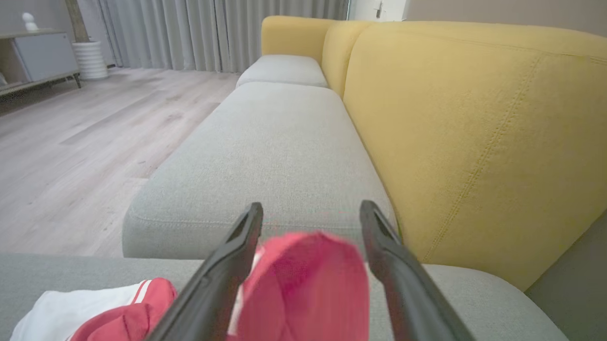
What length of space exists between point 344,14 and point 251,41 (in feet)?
3.744

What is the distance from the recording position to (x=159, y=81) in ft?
8.594

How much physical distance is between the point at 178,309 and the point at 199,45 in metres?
3.615

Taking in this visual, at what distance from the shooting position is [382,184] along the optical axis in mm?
573

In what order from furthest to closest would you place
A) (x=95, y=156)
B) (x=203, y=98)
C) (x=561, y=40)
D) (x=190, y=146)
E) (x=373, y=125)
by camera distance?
(x=203, y=98) > (x=95, y=156) > (x=373, y=125) > (x=190, y=146) > (x=561, y=40)

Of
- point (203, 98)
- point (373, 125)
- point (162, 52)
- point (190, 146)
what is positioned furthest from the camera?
point (162, 52)

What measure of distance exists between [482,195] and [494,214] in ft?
0.141

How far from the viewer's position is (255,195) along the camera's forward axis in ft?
1.568

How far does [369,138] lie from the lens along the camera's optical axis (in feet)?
2.607

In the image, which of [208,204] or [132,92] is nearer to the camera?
[208,204]

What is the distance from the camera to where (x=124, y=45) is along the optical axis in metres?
3.044

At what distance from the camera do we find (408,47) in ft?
2.054

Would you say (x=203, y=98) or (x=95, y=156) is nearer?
(x=95, y=156)

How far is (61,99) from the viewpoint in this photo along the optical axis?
2001 mm

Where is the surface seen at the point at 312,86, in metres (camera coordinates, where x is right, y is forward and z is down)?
(0.046, 1.297, -0.433)

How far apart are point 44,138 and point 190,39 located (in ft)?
7.136

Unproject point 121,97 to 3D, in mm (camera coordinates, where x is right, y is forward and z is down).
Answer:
(-1549, 2097, -619)

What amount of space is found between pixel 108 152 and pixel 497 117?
162.4cm

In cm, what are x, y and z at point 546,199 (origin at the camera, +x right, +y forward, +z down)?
(37.6, 35.3, 4.3)

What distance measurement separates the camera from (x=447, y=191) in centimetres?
40.3

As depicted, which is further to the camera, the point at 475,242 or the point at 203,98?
the point at 203,98

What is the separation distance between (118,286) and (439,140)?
0.522 metres

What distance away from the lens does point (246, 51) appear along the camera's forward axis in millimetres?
3129
